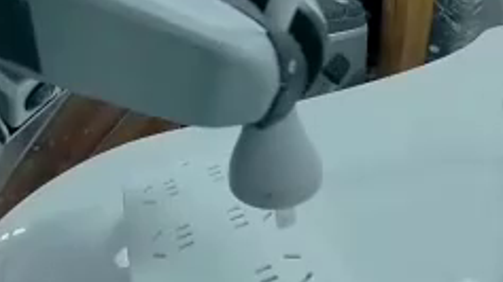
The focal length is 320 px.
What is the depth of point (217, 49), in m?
0.065
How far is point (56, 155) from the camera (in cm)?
106.6
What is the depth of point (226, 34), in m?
0.064
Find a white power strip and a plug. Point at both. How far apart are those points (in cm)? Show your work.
White power strip: at (209, 278), depth ≈ 12.8 cm
Plug: at (274, 162), depth ≈ 10.1 cm
Difference in the image plane ≈ 5.4 cm
Depth difference = 12.8 − 10.1 = 2.7 cm
Total distance = √(difference in the image plane² + depth difference²) = √(5.4² + 2.7²) = 6.0 cm
